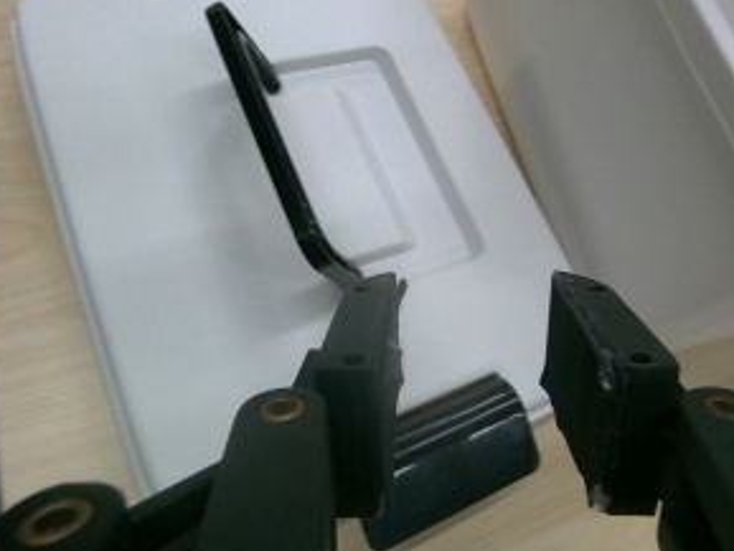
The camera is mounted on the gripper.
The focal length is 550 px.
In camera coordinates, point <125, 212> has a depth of 8 inches.
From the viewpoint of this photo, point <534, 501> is 8 inches away.
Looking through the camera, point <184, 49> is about 9 inches away.
